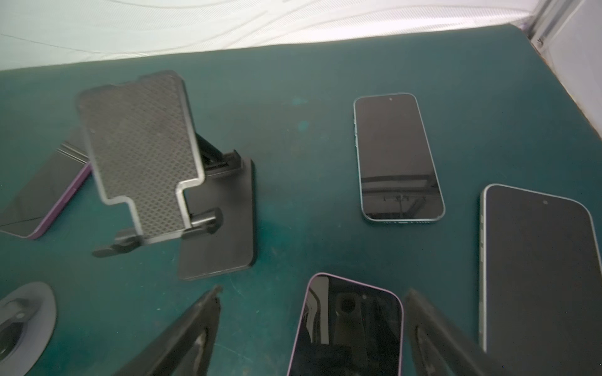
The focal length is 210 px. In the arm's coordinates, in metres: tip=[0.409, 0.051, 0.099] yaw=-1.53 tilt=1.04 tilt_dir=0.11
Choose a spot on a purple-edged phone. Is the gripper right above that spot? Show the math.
Purple-edged phone: pixel (350, 332)
Going straight down, the gripper lands at: (322, 311)
Offset right in the picture ≈ 0.020 m
Offset up in the picture ≈ -0.012 m
Picture right, in the arm's axes = (cos(yaw), sin(yaw)) = (cos(-1.53), sin(-1.53)) = (0.041, -0.999)
Picture up, in the arm's axes = (-sin(yaw), cos(yaw)) = (0.999, 0.041)
Move = offset right * picture right + offset up * picture up = 0.020 * (0.041, -0.999) + (-0.012) * (0.999, 0.041) = (-0.011, -0.020) m
Target = tip + move = (0.409, 0.051) + (-0.011, -0.020) = (0.398, 0.031) m
Length of the move = sqrt((-0.011)^2 + (-0.020)^2) = 0.023 m
Lined up (within 0.02 m)? 0.023 >= 0.02, so no
